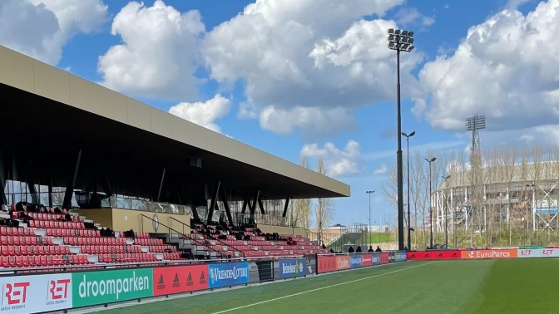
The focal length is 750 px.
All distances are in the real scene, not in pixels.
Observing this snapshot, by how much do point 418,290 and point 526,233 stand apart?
59.4 metres

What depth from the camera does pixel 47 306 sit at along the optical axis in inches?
678

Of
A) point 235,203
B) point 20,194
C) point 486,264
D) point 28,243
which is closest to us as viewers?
point 28,243

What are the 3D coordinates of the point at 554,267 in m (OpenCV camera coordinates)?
(13.90, 5.60, 38.66)

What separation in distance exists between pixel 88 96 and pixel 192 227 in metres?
21.1

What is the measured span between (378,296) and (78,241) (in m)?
12.9

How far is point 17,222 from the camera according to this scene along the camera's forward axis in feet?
88.6

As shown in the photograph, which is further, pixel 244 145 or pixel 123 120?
pixel 244 145

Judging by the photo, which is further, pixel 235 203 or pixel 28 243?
pixel 235 203

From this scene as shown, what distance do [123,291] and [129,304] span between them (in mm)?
415

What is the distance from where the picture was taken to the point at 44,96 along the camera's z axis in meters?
22.7

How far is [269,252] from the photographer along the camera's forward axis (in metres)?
45.9

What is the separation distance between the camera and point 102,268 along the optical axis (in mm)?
20133

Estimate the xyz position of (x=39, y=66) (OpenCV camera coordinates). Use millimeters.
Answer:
(-7205, -2723, 22362)

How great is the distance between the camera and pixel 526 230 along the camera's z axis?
80.2 meters

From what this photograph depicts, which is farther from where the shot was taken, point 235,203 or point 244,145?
point 235,203

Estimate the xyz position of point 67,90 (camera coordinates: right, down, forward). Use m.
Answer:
(-6.78, -2.13, 23.85)

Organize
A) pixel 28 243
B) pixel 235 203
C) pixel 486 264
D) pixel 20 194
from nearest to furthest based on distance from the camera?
pixel 28 243, pixel 20 194, pixel 486 264, pixel 235 203

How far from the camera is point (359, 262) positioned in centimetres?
4737

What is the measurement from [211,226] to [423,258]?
64.4 ft

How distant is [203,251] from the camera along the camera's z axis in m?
36.3

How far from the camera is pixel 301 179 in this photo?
51380 mm

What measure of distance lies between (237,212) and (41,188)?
29.3m
